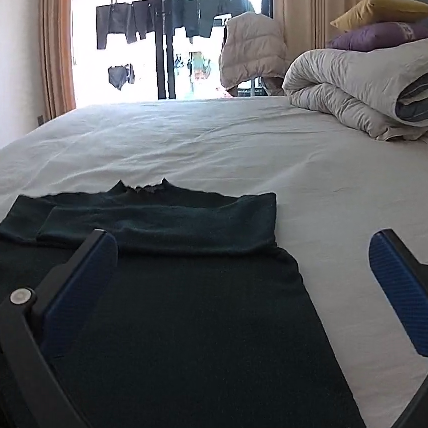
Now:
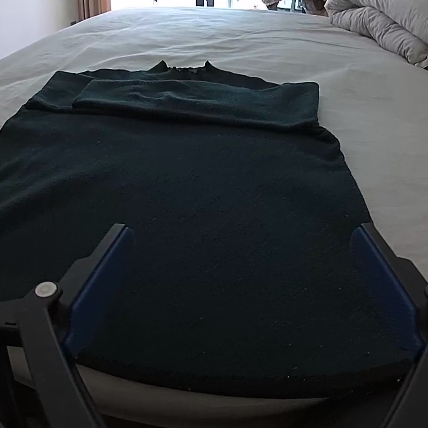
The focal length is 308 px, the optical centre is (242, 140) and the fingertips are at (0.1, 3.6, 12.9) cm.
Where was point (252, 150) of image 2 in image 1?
[210, 287]
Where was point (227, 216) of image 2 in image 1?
[189, 363]
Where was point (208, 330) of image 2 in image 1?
out of view
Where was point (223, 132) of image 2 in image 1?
[181, 268]
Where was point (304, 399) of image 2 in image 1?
out of view
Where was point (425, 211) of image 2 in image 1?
[389, 321]
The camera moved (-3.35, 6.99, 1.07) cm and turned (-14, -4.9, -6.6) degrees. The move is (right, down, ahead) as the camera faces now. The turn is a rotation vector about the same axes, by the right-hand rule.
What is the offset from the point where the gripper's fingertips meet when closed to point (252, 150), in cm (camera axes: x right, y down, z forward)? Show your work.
Match in image 1: (210, 287)
Lens distortion: too large to triangulate
Depth ≈ 35.3 cm
Right of the camera = (x - centre x) · depth / focal length = (252 - 242) · 35.3 / 308 = 1.1 cm
Down from the camera = (y - centre y) · depth / focal length = (150 - 140) · 35.3 / 308 = 1.1 cm
Offset = (right, down, depth) - fingertips = (1.1, 1.1, 35.3) - (0.1, 3.6, 12.9) = (1.0, -2.5, 22.4) cm
Between the fingers? no
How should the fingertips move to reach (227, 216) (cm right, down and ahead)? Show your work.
Match in image 1: (189, 363)
Lens distortion: too large to triangulate
Depth ≈ 25.8 cm
Right of the camera ≈ -1.4 cm
Down from the camera ≈ 6.5 cm
Offset = (right, down, depth) - fingertips = (-1.4, 6.5, 25.8) - (0.1, 3.6, 12.9) = (-1.5, 2.9, 12.9) cm
Between the fingers? no
